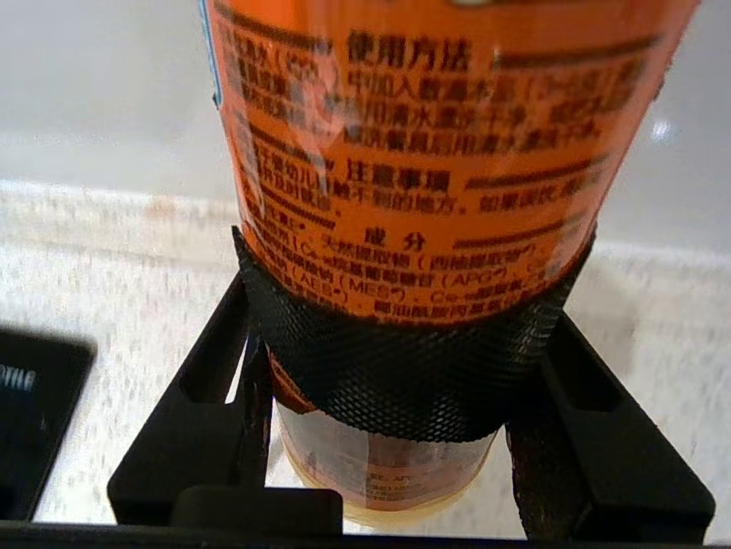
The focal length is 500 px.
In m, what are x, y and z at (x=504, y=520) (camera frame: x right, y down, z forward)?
(0.059, 0.104, 0.210)

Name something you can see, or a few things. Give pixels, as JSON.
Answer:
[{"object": "orange bottle", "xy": [427, 153]}]

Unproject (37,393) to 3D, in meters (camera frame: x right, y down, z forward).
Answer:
(-0.173, 0.062, 0.247)

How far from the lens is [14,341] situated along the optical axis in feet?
0.86

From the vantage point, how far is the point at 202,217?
10.30 inches

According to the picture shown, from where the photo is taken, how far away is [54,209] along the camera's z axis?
0.26m

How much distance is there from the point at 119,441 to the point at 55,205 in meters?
0.13

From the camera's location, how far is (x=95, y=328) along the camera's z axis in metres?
0.26

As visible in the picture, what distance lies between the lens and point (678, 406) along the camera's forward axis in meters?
0.23

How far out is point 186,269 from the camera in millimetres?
273

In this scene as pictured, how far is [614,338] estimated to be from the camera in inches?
9.50

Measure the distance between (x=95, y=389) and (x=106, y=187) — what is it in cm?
11.2

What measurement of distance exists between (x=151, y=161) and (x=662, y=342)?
0.882 feet

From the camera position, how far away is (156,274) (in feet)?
0.90
